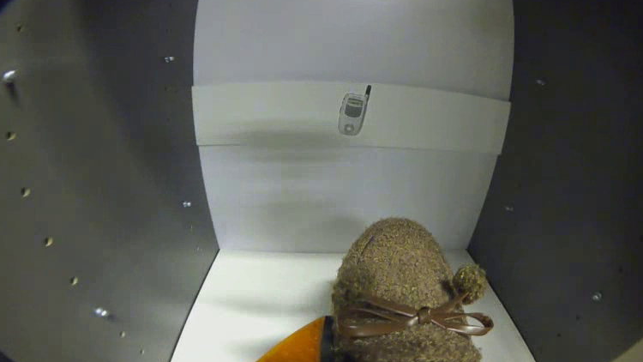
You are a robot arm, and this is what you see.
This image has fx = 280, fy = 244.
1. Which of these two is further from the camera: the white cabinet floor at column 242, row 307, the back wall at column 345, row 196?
the back wall
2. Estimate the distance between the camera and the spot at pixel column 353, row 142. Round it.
0.28 meters
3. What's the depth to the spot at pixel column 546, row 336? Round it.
0.15 meters
